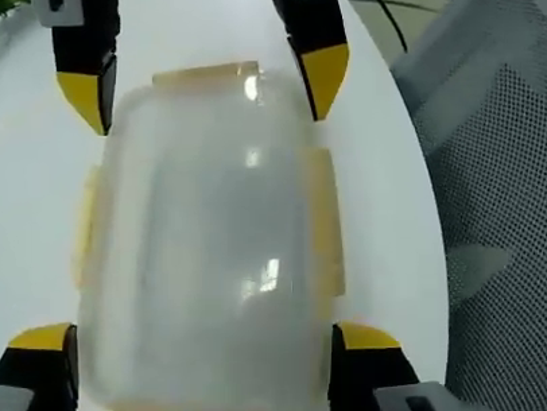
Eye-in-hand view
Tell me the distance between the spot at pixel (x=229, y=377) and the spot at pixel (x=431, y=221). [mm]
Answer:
Around 175 mm
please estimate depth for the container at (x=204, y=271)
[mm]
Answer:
Around 172 mm
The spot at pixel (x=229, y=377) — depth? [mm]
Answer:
Around 153 mm
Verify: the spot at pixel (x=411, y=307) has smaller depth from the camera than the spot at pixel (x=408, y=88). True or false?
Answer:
True
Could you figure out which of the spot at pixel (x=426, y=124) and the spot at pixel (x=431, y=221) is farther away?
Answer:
The spot at pixel (x=426, y=124)
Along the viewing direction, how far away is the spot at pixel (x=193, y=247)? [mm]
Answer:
Around 175 mm
